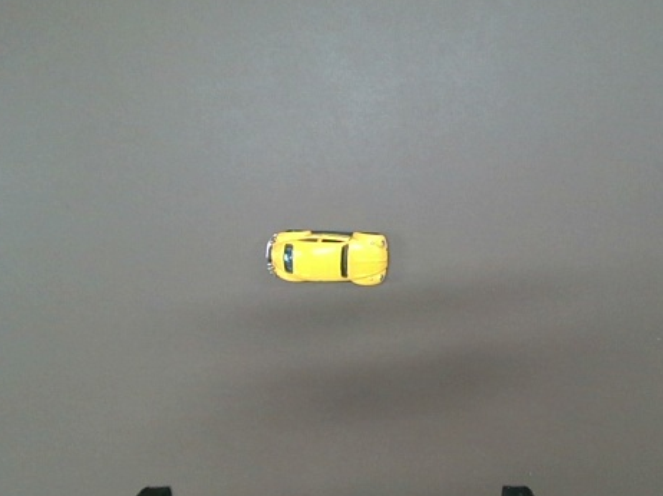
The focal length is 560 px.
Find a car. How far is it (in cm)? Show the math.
Pixel: (299, 254)
Edges: (265, 254), (387, 260)
Apparent span = sqrt((387 - 265)**2 + (260 - 254)**2) = 122 px
True span ~ 10.9 cm
Distance = focal length * true span / apparent span = 560 * 10.9 / 122 = 50.0 cm
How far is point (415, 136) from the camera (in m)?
0.49
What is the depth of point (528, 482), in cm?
56.4
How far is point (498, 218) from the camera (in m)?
0.51
